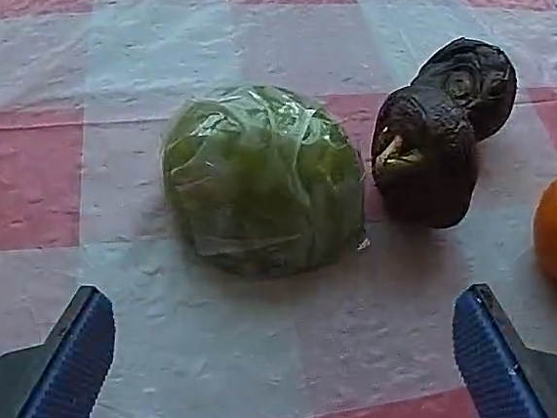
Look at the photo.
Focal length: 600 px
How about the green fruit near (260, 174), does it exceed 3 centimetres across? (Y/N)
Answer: Y.
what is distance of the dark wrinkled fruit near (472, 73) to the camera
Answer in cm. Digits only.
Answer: 19.9
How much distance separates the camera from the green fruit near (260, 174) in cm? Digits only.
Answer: 15.2
